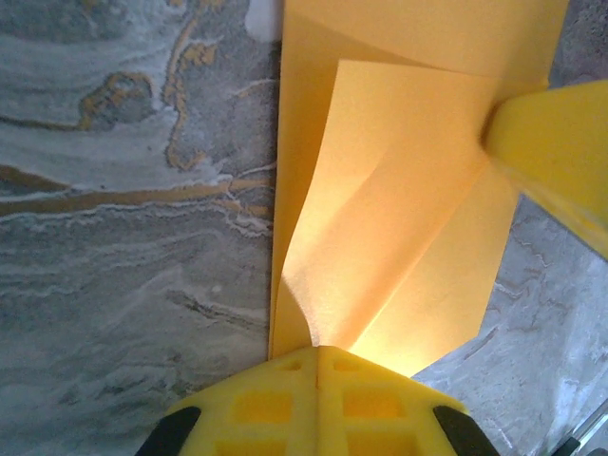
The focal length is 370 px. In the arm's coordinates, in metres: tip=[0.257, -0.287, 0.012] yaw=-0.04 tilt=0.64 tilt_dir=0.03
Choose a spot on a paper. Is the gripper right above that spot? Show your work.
Paper: at (389, 239)
Spot straight below the gripper: (311, 366)
Gap right in the image: about 0.024 m
Gap up in the image: about 0.029 m
Image right, in the arm's axes = (cos(yaw), sin(yaw)) = (cos(-0.04), sin(-0.04)) = (0.999, -0.040)
Image up, in the arm's axes = (-sin(yaw), cos(yaw)) = (0.040, 0.999)
Move = gap right * image right + gap up * image up = 0.024 * (0.999, -0.040) + 0.029 * (0.040, 0.999) = (0.025, 0.028) m
Target = tip + move = (0.257, -0.287) + (0.025, 0.028) = (0.282, -0.259) m
Length of the move = sqrt(0.025^2 + 0.028^2) = 0.038 m
Lined up (within 0.02 m)? 0.038 >= 0.02, so no
